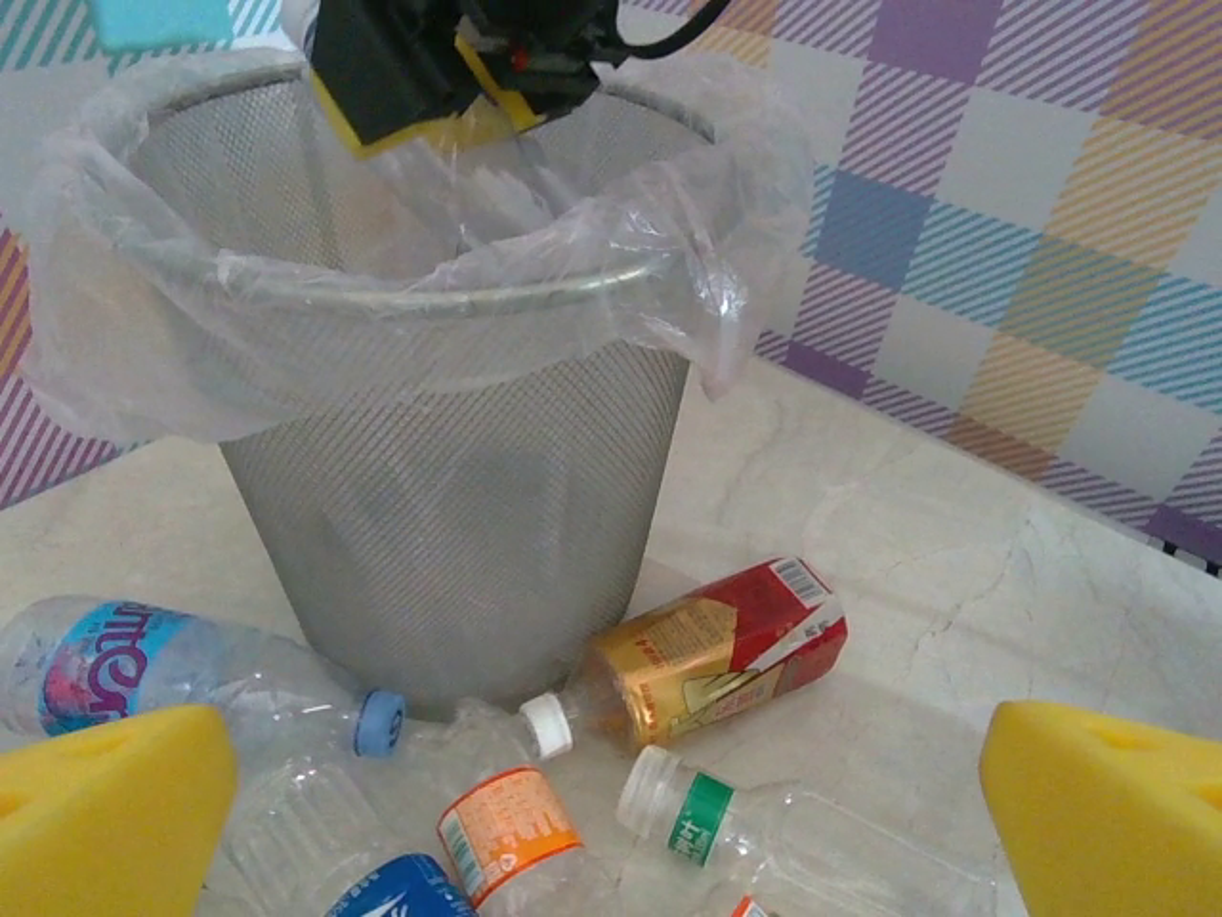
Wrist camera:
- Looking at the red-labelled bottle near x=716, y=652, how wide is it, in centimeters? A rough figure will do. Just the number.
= 7
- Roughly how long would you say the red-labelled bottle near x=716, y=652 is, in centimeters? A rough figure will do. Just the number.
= 16
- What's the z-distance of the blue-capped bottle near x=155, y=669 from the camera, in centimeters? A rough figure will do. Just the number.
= 35
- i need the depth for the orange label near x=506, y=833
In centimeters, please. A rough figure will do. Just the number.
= 32
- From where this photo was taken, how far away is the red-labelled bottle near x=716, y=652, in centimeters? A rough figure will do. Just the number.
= 39
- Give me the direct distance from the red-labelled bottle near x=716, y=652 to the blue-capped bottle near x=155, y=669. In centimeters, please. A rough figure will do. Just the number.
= 27
